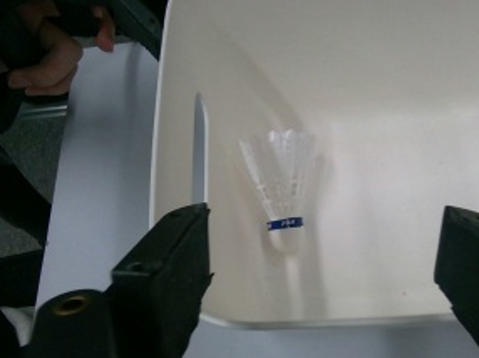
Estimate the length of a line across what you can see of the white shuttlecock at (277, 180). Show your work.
True size ≈ 8.2 cm
Endpoints: (277, 132), (277, 248)
Apparent size = 248 - 132 = 116 px
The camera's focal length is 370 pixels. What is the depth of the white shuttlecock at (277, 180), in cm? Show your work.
Depth = focal length × true size / apparent size = 370 × 8.2 / 116 = 26.2 cm
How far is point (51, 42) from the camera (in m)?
0.25
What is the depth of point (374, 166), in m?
0.29
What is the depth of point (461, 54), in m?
0.26
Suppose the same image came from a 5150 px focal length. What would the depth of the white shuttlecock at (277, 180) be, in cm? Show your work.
Depth = focal length × true size / apparent size = 5150 × 8.2 / 116 = 364.1 cm
